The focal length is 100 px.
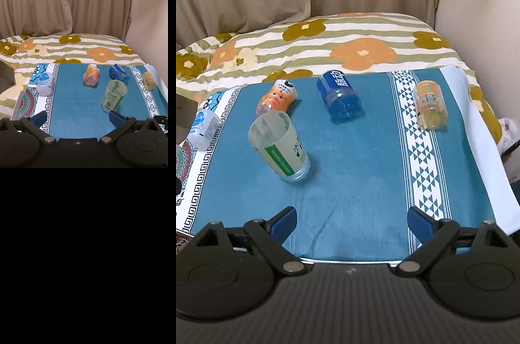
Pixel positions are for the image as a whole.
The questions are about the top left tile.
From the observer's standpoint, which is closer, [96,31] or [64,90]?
[64,90]

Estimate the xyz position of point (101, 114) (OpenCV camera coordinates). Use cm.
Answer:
(6.2, 10.4, 31.9)

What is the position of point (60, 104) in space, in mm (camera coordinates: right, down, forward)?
(-86, 74, 331)

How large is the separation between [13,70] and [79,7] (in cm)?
117.5

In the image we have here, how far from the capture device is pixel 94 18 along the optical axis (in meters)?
1.200

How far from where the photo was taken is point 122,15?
3.732 ft

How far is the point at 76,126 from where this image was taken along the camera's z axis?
28.3cm

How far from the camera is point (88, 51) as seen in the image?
0.936m

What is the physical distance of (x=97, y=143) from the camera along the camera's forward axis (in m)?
0.056

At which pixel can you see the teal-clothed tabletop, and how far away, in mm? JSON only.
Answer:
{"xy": [77, 103], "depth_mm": 341}

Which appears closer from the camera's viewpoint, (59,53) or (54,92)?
(54,92)

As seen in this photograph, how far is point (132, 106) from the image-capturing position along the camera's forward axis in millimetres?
345

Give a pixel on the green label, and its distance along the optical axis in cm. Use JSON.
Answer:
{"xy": [113, 96], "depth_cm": 25.5}

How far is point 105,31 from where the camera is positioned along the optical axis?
4.496 feet

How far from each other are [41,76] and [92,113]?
236 mm

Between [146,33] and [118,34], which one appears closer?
[146,33]

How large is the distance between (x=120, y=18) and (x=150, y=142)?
165.9cm

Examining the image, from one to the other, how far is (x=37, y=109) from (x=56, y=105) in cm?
7.1

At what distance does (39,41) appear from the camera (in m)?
1.032
